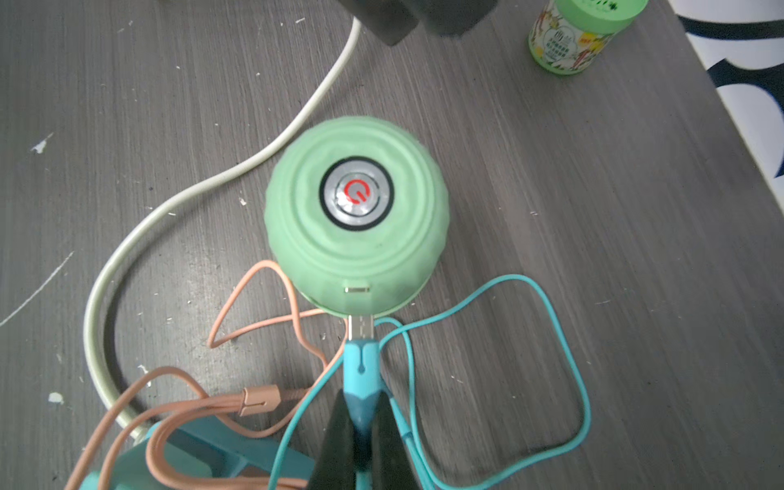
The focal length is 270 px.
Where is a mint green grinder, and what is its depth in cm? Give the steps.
Position in the image: (357, 201)
Opposite edges: (312, 302), (399, 128)
Span in the image = √((399 − 312)² + (302 − 128)²) = 195 px
True span ≈ 7.3 cm
Distance from the camera = focal length × true span / span in the image = 270 × 7.3 / 195 = 10.1 cm
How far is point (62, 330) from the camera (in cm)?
19.8
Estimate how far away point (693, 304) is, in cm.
21.2
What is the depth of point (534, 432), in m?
0.190
